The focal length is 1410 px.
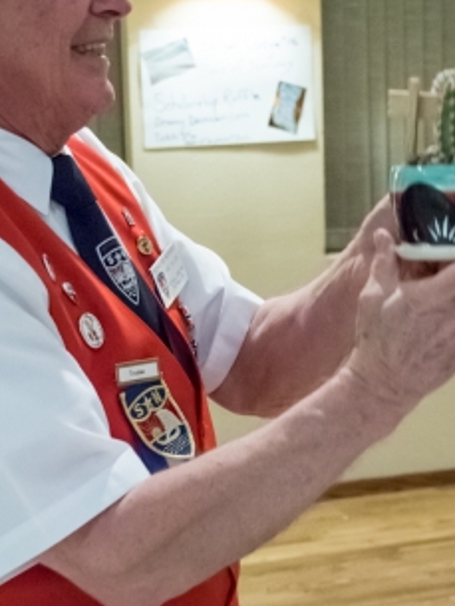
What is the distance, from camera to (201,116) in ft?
15.9

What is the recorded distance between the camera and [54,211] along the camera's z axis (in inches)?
51.5

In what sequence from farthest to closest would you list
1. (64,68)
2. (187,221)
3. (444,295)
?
(187,221) > (64,68) > (444,295)

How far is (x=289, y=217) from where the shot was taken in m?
4.99

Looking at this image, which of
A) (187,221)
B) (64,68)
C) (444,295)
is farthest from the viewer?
(187,221)

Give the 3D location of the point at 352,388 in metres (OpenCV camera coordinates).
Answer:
(0.10, 0.07, 1.10)

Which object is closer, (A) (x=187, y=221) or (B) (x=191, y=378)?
(B) (x=191, y=378)

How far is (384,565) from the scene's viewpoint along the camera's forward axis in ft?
14.2

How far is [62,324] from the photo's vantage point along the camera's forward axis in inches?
47.5

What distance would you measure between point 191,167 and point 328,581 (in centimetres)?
151

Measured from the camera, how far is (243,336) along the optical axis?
1.62 metres

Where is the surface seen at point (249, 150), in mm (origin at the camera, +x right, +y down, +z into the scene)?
(77, -532, 4922)

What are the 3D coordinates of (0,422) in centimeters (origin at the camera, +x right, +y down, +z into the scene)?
(-17, 9, 108)

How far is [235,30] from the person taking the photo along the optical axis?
485 centimetres

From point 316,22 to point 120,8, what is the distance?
12.1ft

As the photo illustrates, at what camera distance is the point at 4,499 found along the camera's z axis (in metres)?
1.08

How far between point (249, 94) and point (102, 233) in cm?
361

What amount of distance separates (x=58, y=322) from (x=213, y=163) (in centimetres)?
372

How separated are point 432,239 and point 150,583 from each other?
348mm

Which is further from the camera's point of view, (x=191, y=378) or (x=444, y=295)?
(x=191, y=378)

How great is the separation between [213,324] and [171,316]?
19cm

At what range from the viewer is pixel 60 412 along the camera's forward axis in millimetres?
1096

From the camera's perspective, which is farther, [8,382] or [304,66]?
[304,66]
